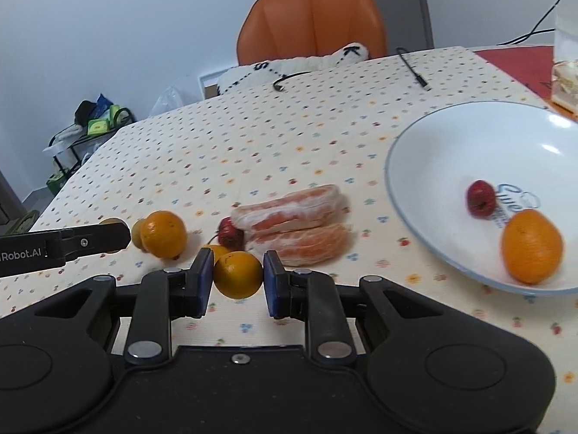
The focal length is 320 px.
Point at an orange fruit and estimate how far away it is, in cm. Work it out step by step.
Position in the image: (162, 230)
Opposite edges: (163, 210), (163, 258)
Apparent size = 258 - 210 = 48 px
True size: about 3.9 cm
Distance from the camera = focal length * true size / apparent size = 320 * 3.9 / 48 = 26.0 cm
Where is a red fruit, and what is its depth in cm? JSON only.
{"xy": [480, 193], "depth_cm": 17.2}
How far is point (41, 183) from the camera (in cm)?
243.2
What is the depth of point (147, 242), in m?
0.251
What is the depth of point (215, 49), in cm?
172.4
